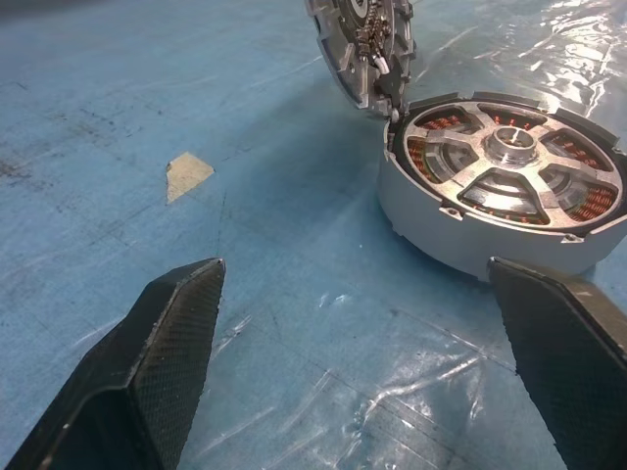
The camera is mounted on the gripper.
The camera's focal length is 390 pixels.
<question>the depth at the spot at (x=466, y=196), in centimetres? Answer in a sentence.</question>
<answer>In camera coordinates, the spot at (x=466, y=196) has a depth of 13.1 centimetres.</answer>
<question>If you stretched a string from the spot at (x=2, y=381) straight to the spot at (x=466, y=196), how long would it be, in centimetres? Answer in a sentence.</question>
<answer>A straight line from the spot at (x=2, y=381) to the spot at (x=466, y=196) would be 15.6 centimetres long.</answer>
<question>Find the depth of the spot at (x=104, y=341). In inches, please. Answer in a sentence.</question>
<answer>Looking through the camera, the spot at (x=104, y=341) is about 2.5 inches away.</answer>
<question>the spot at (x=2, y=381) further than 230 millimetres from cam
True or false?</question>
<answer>False</answer>
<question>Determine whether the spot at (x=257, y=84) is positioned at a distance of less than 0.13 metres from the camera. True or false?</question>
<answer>False</answer>
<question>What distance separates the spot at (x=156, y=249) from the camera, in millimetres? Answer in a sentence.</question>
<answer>The distance between the lens and the spot at (x=156, y=249) is 150 millimetres.</answer>
